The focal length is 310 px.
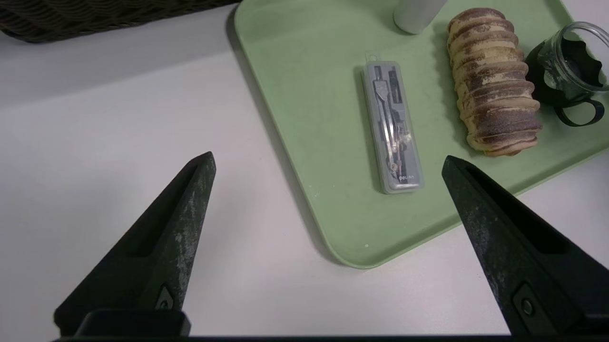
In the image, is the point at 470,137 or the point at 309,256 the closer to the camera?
the point at 309,256

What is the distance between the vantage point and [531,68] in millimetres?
311

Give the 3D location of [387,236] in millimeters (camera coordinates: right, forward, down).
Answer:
(71, 261, 54)

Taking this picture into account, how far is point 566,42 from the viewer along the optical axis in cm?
30.9

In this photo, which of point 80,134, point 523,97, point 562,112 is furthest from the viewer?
point 562,112

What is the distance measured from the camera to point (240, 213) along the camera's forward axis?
0.804 ft

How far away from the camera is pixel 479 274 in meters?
0.271

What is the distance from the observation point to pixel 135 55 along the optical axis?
0.855 ft

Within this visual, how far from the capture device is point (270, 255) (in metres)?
0.242

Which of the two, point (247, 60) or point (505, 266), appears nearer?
point (505, 266)

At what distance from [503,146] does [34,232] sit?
0.381 metres

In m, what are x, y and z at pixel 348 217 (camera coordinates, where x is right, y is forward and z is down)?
(0.037, 0.258, 0.037)

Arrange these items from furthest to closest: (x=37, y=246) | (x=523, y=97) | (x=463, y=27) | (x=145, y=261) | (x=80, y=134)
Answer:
(x=463, y=27)
(x=523, y=97)
(x=80, y=134)
(x=37, y=246)
(x=145, y=261)

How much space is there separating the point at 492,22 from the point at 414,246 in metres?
0.225

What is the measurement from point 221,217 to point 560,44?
0.348m

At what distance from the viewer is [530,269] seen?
0.075 meters

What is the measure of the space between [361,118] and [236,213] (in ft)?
0.463

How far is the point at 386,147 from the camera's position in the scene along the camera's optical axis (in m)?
0.268

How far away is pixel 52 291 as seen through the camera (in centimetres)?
20.9

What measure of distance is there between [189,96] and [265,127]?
0.070 m

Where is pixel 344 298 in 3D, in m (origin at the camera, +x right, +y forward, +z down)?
(0.032, 0.244, 0.100)

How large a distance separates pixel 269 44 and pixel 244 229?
17.0cm
